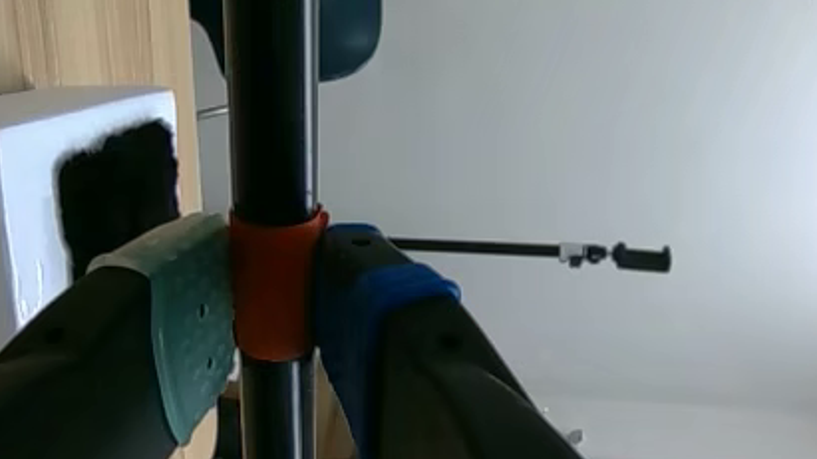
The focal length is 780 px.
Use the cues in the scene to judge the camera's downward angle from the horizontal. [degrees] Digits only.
7
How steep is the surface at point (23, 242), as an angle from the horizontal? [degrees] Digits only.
2
